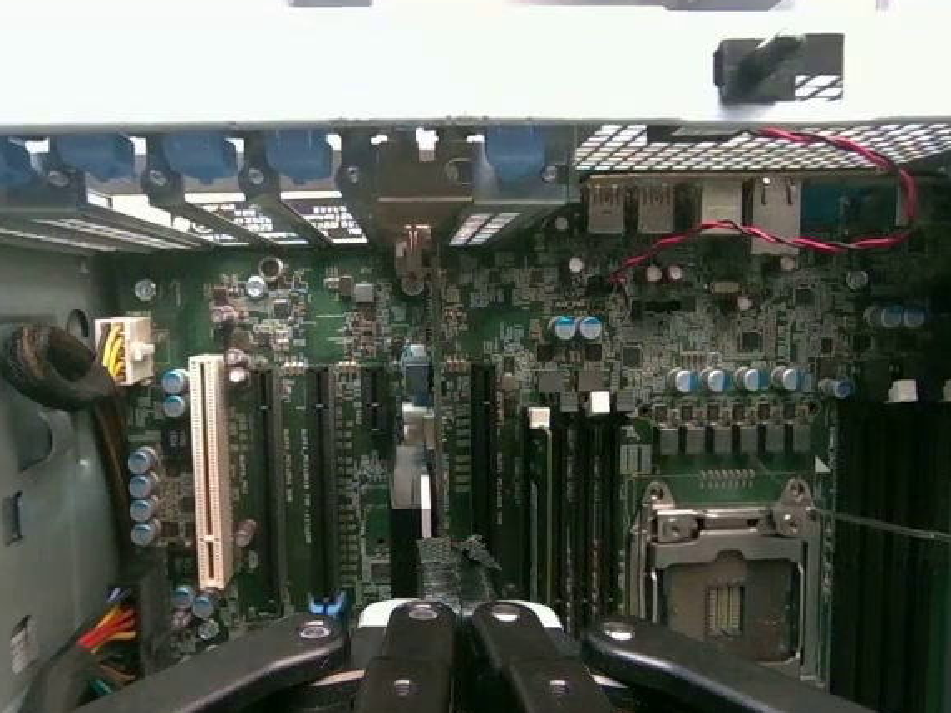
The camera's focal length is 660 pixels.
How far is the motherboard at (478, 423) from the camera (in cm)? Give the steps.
Actual span ≈ 27.2 cm
Edges: (131, 409), (835, 439)
Span in pixels = √((835 - 131)² + (439 - 409)²) = 705 px
Distance from the camera = focal length × actual span / span in pixels = 660 × 27.2 / 705 = 25.5 cm
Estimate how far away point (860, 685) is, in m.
0.259
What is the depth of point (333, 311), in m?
0.247
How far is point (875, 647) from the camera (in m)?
0.258
